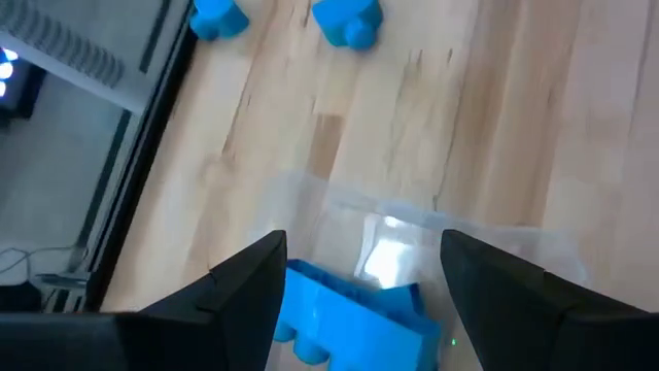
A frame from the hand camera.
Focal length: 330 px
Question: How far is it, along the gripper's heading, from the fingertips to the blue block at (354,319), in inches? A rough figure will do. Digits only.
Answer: 3

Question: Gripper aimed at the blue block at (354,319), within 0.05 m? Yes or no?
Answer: no

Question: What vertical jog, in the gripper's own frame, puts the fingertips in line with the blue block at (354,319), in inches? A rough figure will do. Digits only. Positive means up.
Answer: -4

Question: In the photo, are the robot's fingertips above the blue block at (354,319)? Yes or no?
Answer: yes

